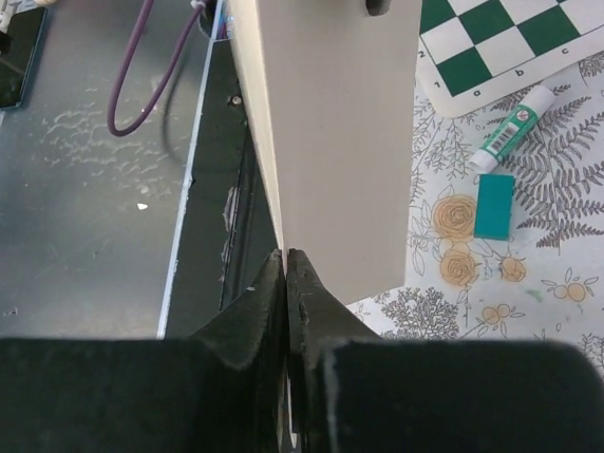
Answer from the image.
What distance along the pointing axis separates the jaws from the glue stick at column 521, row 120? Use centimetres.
19.8

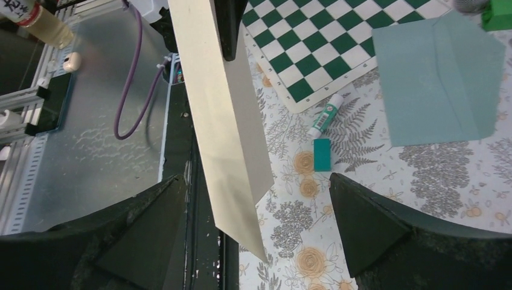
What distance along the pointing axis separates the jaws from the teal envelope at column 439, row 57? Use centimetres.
29.2

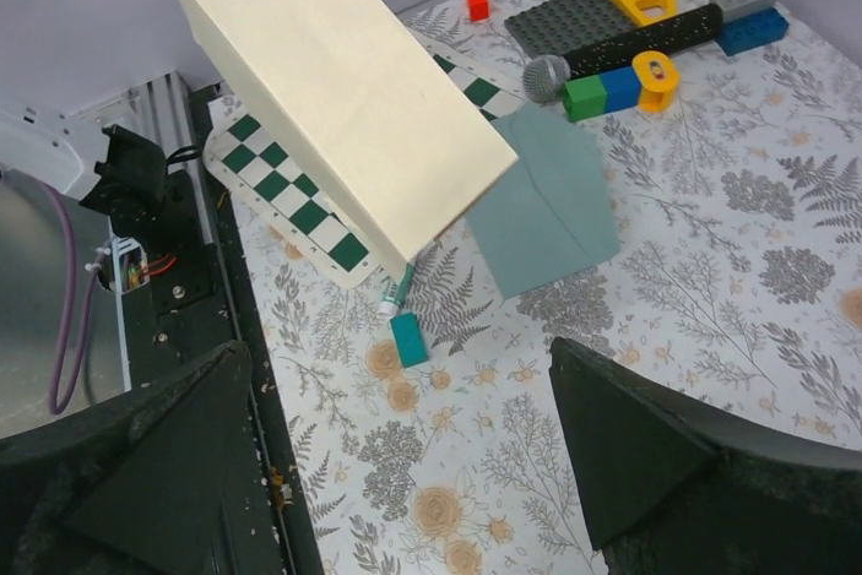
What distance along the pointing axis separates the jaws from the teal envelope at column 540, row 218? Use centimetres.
33.1

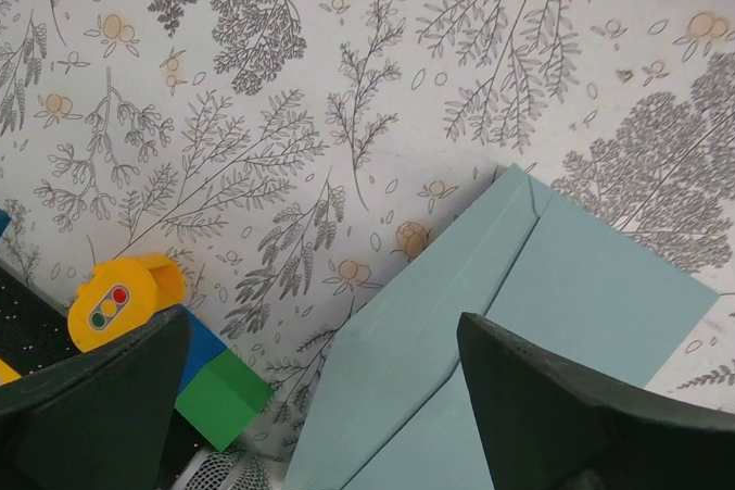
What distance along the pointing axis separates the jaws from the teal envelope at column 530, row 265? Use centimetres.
7.3

